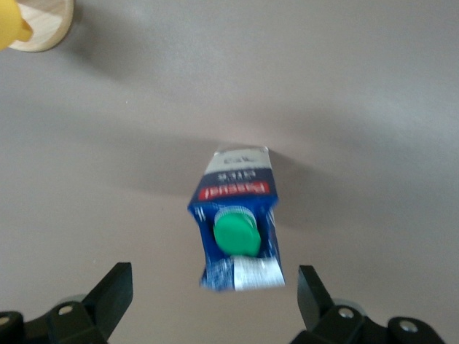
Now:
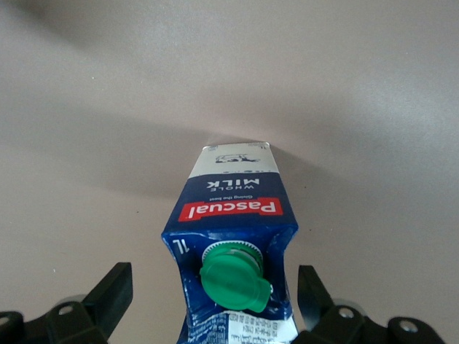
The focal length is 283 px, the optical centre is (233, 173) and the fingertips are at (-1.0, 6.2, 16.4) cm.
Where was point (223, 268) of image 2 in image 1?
[228, 227]
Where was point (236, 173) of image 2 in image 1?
[239, 169]
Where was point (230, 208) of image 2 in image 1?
[233, 190]
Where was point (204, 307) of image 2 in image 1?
[216, 254]
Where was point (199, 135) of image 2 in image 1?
[211, 144]
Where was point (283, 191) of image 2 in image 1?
[271, 179]
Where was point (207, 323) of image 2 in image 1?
[219, 264]
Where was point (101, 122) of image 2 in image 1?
[133, 136]
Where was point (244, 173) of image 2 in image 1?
[245, 169]
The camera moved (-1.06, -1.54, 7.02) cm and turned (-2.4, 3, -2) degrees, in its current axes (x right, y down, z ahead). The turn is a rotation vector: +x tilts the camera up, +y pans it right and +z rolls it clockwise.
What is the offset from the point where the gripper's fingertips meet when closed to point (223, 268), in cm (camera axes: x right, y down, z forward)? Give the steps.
Match in image 1: (228, 227)
Lens distortion: small
With the camera's turn undone = (228, 227) rotated by (2.4, -3, 2) degrees = (212, 214)
Parallax in y = 214 - 268 = -54 px
Pixels from centre = 214 - 173 = 41 px
Depth = (focal length * move down - pixels from centre * move ahead) / parallax = (283 * (-1.54) - 41 * 7.02) / (-54) = (-435.82 - 287.82) / (-54) = -723.64 / (-54) = 13.4 cm
Right of the camera = (x - centre x) * depth / focal length = (223 - 233) * 13.4 / 283 = -0.5 cm
Down from the camera = (y - centre y) * depth / focal length = (268 - 173) * 13.4 / 283 = 4.5 cm
Offset = (right, down, depth) - fingertips = (-0.5, 4.5, 13.4) - (-1.0, 6.2, 16.4) = (0.5, -1.7, -3.0) cm
Would closing now pinch that exact spot? no
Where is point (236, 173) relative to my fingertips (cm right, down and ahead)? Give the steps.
Match in image 1: (239, 169)
Lens distortion: small
With the camera's turn undone = (239, 169) rotated by (2.4, -3, 2) degrees = (225, 157)
Parallax in y = 157 - 173 = -16 px
Pixels from centre = 157 - 173 = -16 px
Depth = (focal length * move down - pixels from centre * move ahead) / parallax = (283 * (-1.54) - (-16) * 7.02) / (-16) = (-435.82 - (-112.32)) / (-16) = -323.5 / (-16) = 20.2 cm
Right of the camera = (x - centre x) * depth / focal length = (236 - 233) * 20.2 / 283 = 0.2 cm
Down from the camera = (y - centre y) * depth / focal length = (173 - 173) * 20.2 / 283 = 0.0 cm
Offset = (right, down, depth) - fingertips = (0.2, 0.0, 20.2) - (-1.0, 6.2, 16.4) = (1.2, -6.2, 3.8) cm
Would closing now pinch that exact spot? no
